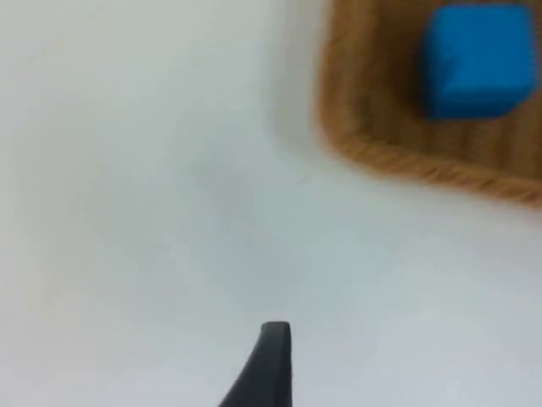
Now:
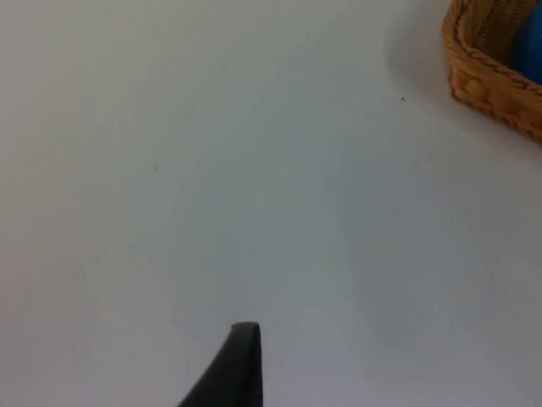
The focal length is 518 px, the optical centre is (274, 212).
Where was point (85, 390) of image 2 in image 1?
out of view
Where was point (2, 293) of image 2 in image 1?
out of view
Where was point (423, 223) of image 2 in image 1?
[370, 332]
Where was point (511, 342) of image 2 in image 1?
out of view
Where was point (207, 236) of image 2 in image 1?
out of view
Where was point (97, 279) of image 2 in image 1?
out of view
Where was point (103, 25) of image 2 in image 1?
out of view
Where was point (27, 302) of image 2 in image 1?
out of view
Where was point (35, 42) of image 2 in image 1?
out of view
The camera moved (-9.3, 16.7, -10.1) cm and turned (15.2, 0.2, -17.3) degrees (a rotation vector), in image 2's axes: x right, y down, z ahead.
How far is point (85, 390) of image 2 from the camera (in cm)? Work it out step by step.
Match in image 1: out of view, so can't triangulate
Estimated depth ≈ 33.7 cm
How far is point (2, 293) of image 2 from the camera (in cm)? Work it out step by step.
Match in image 1: out of view, so can't triangulate
Estimated depth ≈ 35.6 cm
